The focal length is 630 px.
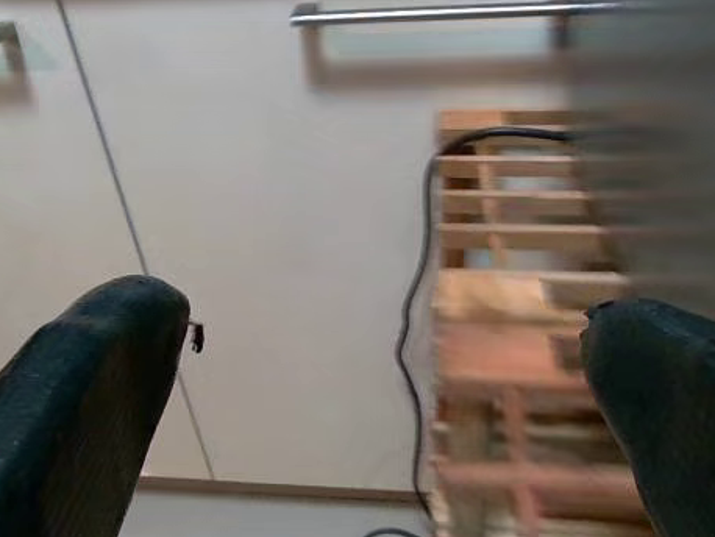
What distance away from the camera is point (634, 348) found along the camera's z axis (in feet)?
0.29

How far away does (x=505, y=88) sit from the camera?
0.47 meters

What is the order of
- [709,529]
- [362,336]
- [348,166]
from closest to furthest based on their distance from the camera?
[709,529]
[348,166]
[362,336]

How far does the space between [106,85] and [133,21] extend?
0.210 ft

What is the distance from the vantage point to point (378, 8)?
447mm

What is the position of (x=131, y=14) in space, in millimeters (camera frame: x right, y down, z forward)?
(-174, -195, 473)

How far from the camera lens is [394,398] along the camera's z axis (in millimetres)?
712

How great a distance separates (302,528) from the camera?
867 mm

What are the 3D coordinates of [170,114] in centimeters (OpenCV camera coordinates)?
(-15.7, -13.0, 52.4)

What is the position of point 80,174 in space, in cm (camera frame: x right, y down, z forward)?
(-25.6, -8.7, 57.2)

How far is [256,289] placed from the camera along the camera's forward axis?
0.63m

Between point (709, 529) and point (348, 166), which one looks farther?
point (348, 166)

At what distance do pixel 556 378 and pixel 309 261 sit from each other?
1.170 ft

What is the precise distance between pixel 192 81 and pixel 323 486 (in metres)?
0.57

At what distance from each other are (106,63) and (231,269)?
220 millimetres

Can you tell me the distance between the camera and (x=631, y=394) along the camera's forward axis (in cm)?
9.0

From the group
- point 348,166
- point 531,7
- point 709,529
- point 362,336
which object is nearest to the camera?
point 709,529

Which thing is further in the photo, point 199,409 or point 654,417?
point 199,409

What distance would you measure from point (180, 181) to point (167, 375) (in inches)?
19.48

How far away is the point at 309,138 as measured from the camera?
518 mm

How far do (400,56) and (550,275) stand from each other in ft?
0.75

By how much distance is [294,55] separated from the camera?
476mm

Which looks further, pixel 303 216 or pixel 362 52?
pixel 303 216
